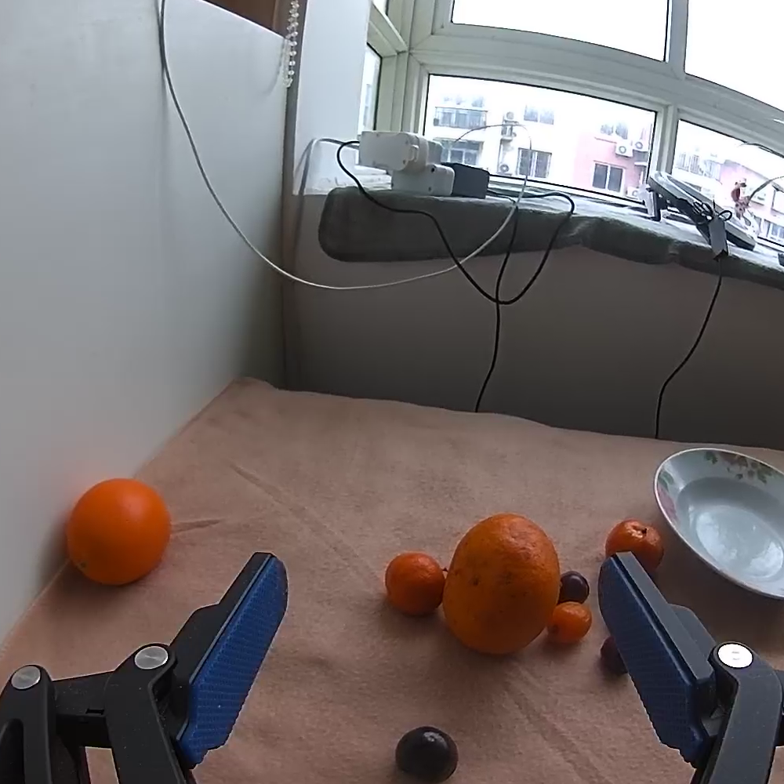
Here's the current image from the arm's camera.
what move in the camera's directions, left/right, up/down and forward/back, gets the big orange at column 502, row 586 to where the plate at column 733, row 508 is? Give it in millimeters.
225 mm right, 6 mm up, 143 mm forward
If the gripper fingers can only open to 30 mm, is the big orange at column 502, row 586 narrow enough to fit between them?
No
